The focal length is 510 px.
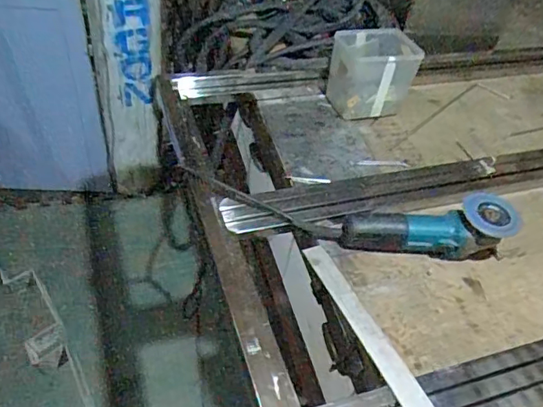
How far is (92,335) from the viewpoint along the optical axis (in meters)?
1.63

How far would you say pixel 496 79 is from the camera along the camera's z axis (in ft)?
4.29

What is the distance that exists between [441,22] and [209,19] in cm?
60.1

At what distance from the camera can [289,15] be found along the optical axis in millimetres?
1240

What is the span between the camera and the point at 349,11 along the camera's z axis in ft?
4.11

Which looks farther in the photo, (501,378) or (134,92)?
(134,92)

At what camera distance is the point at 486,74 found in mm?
1310

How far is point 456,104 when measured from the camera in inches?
47.34

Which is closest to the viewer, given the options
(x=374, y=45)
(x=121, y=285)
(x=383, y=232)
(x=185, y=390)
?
(x=383, y=232)

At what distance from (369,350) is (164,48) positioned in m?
1.15

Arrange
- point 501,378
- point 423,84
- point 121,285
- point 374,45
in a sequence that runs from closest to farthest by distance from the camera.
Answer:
point 501,378, point 374,45, point 423,84, point 121,285

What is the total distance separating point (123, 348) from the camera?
1.59 m

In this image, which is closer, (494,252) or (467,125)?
(494,252)

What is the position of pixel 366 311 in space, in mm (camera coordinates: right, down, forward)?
(147, 166, 791)

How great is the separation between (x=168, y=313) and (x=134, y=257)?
0.26 m

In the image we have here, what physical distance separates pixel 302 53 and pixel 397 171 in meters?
0.38

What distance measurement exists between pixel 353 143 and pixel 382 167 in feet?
0.29

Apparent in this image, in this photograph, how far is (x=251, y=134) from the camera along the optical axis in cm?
128.9

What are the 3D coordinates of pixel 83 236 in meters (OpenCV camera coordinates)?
(-0.658, 0.117, 1.791)

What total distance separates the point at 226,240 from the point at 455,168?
2.098ft

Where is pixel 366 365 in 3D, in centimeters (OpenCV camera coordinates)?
(14.9, 25.4, 79.7)

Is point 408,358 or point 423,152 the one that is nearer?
point 408,358

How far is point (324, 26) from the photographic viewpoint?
1227 millimetres
